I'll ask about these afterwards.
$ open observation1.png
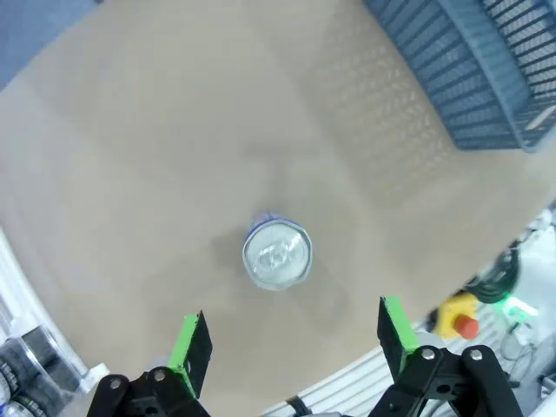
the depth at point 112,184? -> 13.2 inches
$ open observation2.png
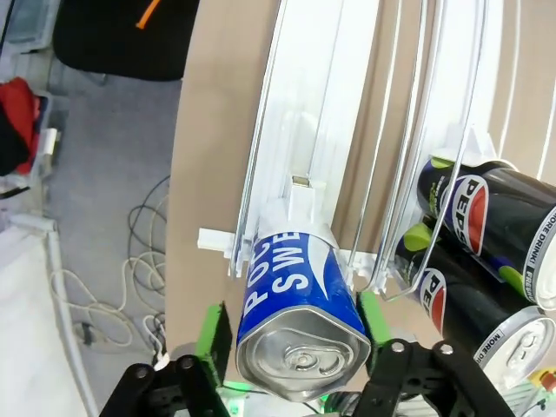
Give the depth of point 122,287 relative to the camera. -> 50.4 inches
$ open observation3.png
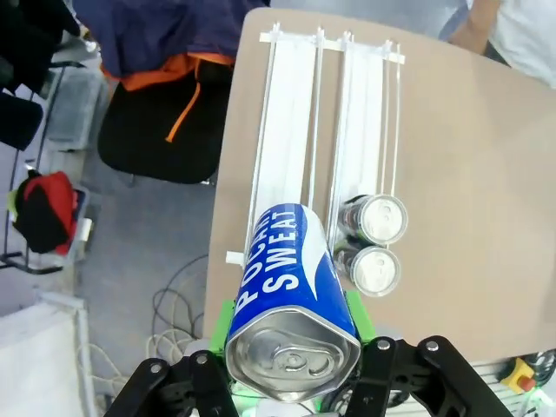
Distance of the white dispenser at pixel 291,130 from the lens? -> 18.4 inches
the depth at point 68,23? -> 45.9 inches
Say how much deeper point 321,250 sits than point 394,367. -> 2.5 inches
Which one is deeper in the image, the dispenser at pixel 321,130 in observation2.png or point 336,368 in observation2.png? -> the dispenser at pixel 321,130 in observation2.png
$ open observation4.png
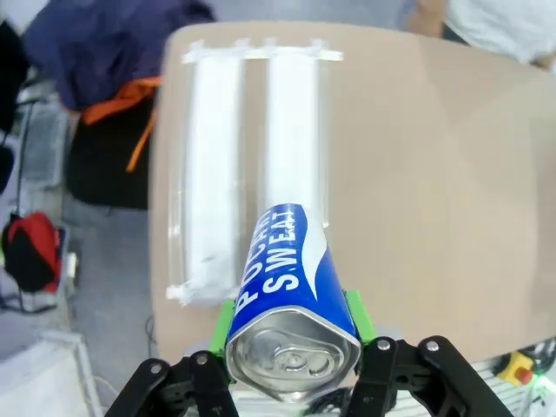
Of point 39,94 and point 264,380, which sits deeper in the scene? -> point 39,94
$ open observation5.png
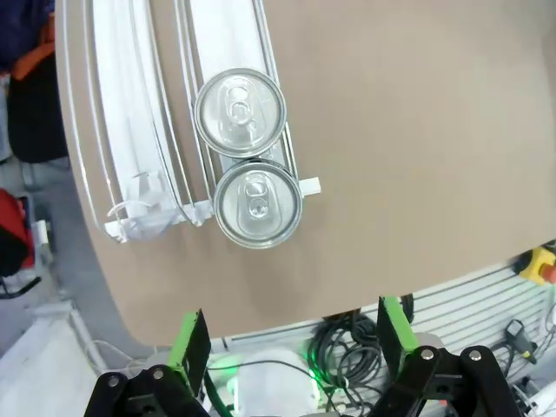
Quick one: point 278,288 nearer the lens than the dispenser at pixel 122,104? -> no
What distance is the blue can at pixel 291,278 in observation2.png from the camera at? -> 4.8 inches
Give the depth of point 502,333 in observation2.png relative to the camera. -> 4.5 inches
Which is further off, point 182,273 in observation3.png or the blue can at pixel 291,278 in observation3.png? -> point 182,273 in observation3.png
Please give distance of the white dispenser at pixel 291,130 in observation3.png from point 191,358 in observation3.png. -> 16.1 inches
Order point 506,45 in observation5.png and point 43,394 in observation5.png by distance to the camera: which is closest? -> point 506,45 in observation5.png
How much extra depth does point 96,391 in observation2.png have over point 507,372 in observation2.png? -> 55.1 inches
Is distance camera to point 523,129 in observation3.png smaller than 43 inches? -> yes
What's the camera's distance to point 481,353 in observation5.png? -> 3.3 inches
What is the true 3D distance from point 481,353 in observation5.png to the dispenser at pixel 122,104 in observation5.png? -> 14.1 inches
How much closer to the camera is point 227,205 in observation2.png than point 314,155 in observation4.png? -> 8.3 inches
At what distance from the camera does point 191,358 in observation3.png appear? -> 4.0 inches
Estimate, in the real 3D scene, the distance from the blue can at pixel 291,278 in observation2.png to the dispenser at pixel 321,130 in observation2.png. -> 5.1 inches
